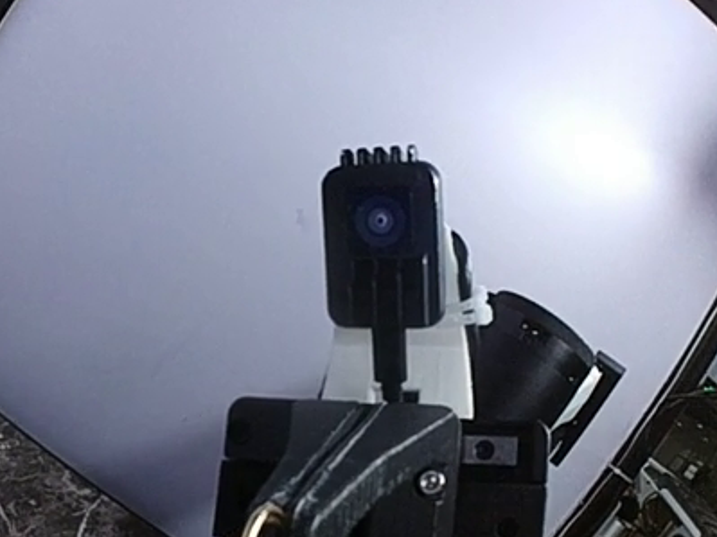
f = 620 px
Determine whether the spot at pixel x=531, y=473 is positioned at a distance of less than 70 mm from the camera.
nope
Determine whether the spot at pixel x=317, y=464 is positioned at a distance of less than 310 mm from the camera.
yep
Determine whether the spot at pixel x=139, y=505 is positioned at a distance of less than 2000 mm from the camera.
yep
